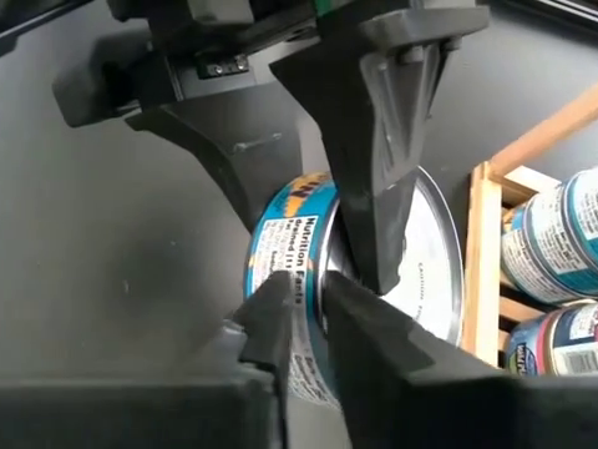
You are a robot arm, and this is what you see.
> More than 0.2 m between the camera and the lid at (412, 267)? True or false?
False
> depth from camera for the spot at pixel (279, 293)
0.090 m
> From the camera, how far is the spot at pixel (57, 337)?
0.224 m
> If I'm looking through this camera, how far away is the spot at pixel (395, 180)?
0.111 m
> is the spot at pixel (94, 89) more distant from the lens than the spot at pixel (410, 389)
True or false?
True
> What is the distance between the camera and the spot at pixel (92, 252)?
0.248 m
